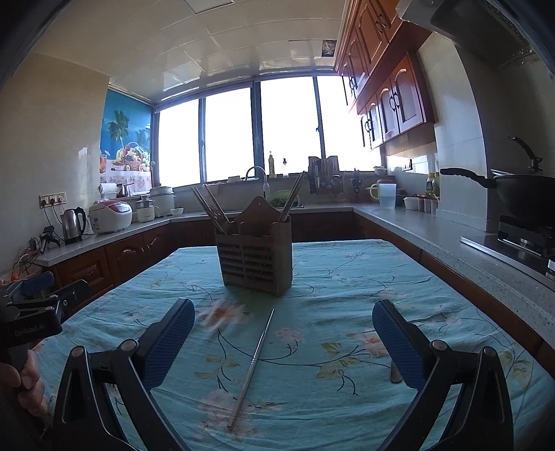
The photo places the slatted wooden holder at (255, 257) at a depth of 0.40m.
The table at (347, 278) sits 0.45m from the camera.
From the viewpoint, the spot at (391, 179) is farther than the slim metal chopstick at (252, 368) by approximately 1.64m.
